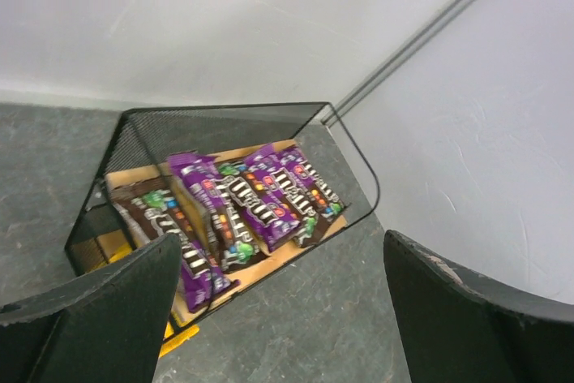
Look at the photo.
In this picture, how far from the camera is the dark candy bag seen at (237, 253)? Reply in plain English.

I'd estimate 338 mm.

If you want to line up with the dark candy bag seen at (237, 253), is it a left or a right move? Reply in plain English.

Left, I think.

